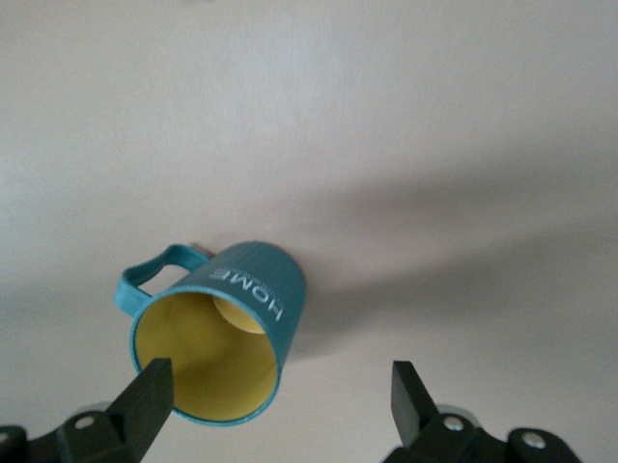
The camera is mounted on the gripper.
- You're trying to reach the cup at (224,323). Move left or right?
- Should be left.
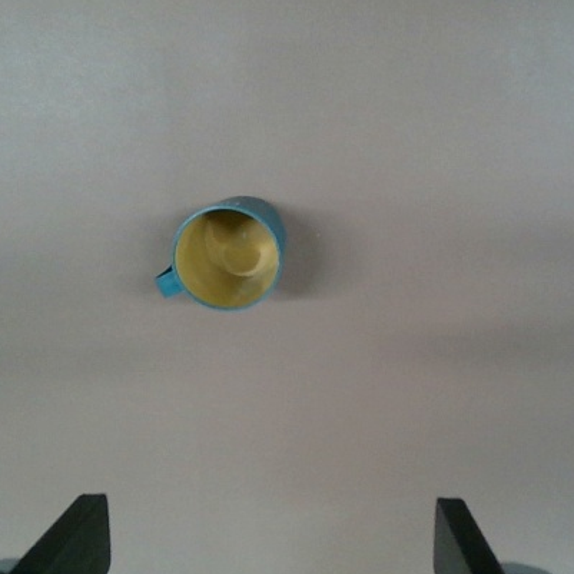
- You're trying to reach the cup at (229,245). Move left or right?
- Should be left.
